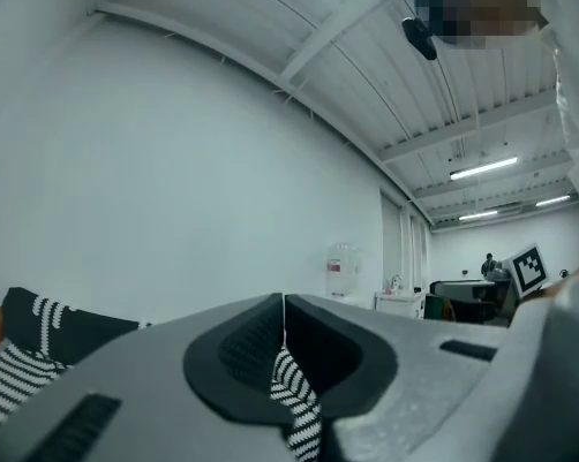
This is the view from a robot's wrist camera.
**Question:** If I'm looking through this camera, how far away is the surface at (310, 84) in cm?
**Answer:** around 148 cm

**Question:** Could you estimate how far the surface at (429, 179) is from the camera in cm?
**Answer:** around 299 cm

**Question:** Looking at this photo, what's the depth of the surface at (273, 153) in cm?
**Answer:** around 140 cm

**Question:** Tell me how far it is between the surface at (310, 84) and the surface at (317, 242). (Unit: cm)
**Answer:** around 168 cm

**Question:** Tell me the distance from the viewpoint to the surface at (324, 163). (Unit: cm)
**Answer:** around 182 cm

